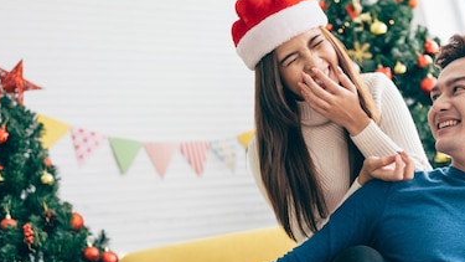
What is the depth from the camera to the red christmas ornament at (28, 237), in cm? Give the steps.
Edge pixels: (27, 222), (31, 249)
Real size across the line of sight ≈ 9.7 cm
Size in the image = √((31 − 27)² + (249 − 222)²) = 27 px
Focal length ≈ 740 px
Distance = focal length × real size ÷ size in the image = 740 × 9.7 ÷ 27 = 265.9 cm
